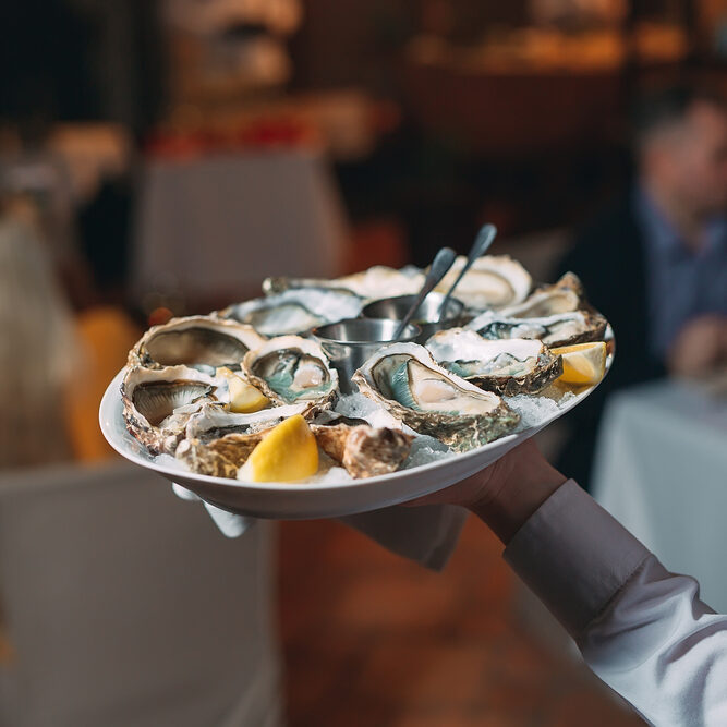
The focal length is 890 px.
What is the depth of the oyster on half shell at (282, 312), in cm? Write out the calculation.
Edge pixels: (220, 316), (363, 301)
Actual span ≈ 12.5 cm
Apparent span = √((363 − 220)² + (316 − 301)²) = 144 px
Distance from the camera = focal length × actual span / apparent span = 890 × 12.5 / 144 = 77.3 cm
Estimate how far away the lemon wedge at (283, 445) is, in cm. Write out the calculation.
Edge pixels: (239, 470), (318, 470)
Actual span ≈ 4.5 cm
Apparent span = 318 − 239 = 79 px
Distance from the camera = focal length × actual span / apparent span = 890 × 4.5 / 79 = 50.7 cm
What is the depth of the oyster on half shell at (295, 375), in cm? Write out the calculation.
Edge pixels: (242, 370), (335, 370)
Actual span ≈ 6.6 cm
Apparent span = 335 − 242 = 93 px
Distance from the camera = focal length × actual span / apparent span = 890 × 6.6 / 93 = 63.2 cm
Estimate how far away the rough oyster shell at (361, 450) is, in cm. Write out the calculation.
Edge pixels: (316, 440), (412, 443)
Actual span ≈ 5.4 cm
Apparent span = √((412 − 316)² + (443 − 440)²) = 96 px
Distance from the camera = focal length × actual span / apparent span = 890 × 5.4 / 96 = 50.1 cm
